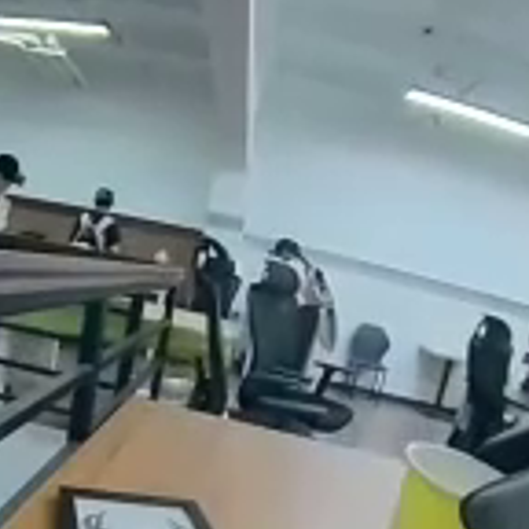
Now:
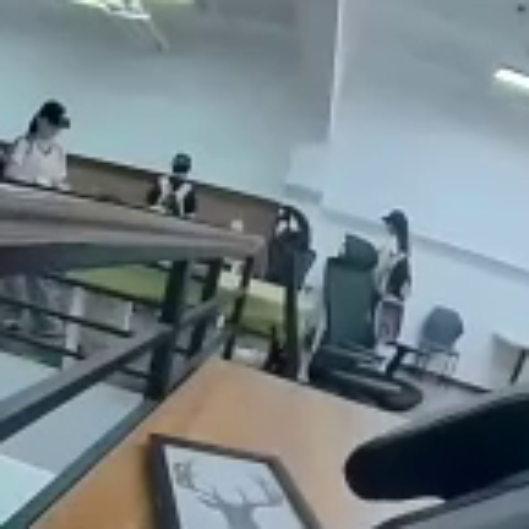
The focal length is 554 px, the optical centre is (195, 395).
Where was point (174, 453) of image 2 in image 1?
[85, 506]
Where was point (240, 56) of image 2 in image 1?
[157, 89]
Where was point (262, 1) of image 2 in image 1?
[175, 35]
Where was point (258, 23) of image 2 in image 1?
[172, 56]
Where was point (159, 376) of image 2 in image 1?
[82, 416]
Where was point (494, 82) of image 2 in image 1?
[404, 103]
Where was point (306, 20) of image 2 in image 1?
[218, 51]
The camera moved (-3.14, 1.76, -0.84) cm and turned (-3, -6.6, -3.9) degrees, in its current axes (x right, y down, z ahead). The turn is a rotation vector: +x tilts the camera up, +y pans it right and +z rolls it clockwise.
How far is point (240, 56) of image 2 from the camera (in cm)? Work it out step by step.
Match in image 1: (157, 89)
Lens distortion: too large to triangulate
Depth ~ 513.4 cm
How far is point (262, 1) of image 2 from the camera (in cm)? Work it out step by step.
Match in image 1: (175, 35)
Lens distortion: too large to triangulate
Depth ~ 462.0 cm
